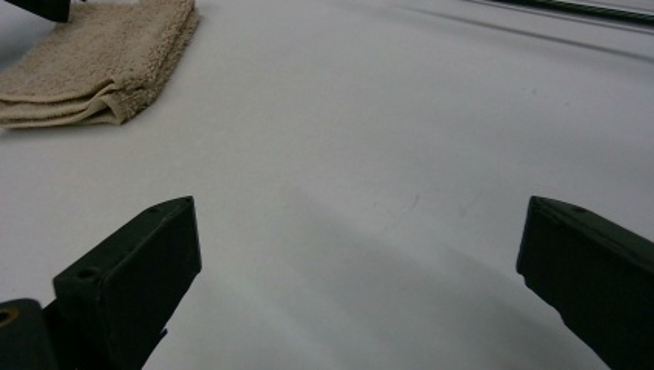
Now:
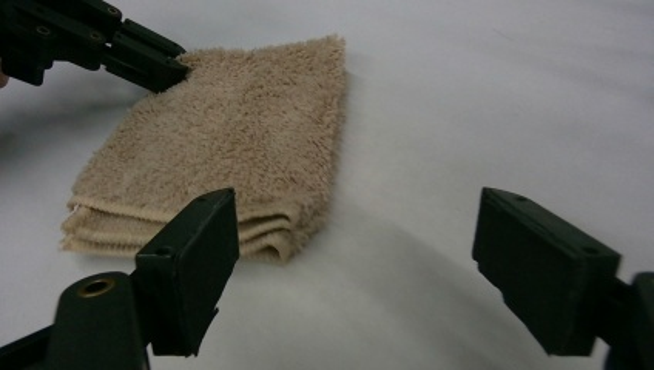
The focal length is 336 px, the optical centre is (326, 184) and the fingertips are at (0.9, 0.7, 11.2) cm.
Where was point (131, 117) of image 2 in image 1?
[37, 48]
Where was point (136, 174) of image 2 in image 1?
[33, 78]
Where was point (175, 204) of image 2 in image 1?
[56, 91]
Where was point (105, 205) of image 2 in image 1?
[8, 97]
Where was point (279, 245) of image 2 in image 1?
[111, 104]
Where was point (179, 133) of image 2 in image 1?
[70, 54]
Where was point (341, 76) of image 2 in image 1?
[186, 13]
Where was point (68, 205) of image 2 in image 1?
out of view
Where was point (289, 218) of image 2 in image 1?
[114, 82]
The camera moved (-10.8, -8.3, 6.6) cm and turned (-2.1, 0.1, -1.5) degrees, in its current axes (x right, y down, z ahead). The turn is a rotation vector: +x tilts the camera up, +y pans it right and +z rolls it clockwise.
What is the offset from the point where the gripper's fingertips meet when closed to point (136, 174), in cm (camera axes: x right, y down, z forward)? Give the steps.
Same point in image 1: (33, 78)
Lens distortion: small
Without the rotation = (33, 78) rotated by (2.1, -0.1, 1.5) degrees = (31, 56)
Shift in y = 56 - 174 = -118 px
Pixels from centre = 56 - 184 = -128 px
Depth = (focal length * move down - pixels from centre * move ahead) / shift = (336 * (-8.3) - (-128) * 6.6) / (-118) = (-2788.8 - (-844.8)) / (-118) = -1944 / (-118) = 16.5 cm
Right of the camera = (x - centre x) * depth / focal length = (136 - 326) * 16.5 / 336 = -9.3 cm
Down from the camera = (y - centre y) * depth / focal length = (174 - 184) * 16.5 / 336 = -0.5 cm
From the fingertips = (right, down, depth) - fingertips = (-9.3, -0.5, 16.5) - (0.9, 0.7, 11.2) = (-10.2, -1.2, 5.3) cm
Is that point where the fingertips would close? no
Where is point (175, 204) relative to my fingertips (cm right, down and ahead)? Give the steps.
Same point in image 1: (56, 91)
Lens distortion: small
Without the rotation = (56, 91) rotated by (2.1, -0.1, 1.5) degrees = (55, 70)
Shift in y = 70 - 204 = -134 px
Pixels from centre = 70 - 184 = -114 px
Depth = (focal length * move down - pixels from centre * move ahead) / shift = (336 * (-8.3) - (-114) * 6.6) / (-134) = (-2788.8 - (-752.4)) / (-134) = -2036.4 / (-134) = 15.2 cm
Right of the camera = (x - centre x) * depth / focal length = (175 - 326) * 15.2 / 336 = -6.8 cm
Down from the camera = (y - centre y) * depth / focal length = (204 - 184) * 15.2 / 336 = 0.9 cm
From the fingertips = (right, down, depth) - fingertips = (-6.8, 0.9, 15.2) - (0.9, 0.7, 11.2) = (-7.7, 0.2, 4.0) cm
Is that point where the fingertips would close? no
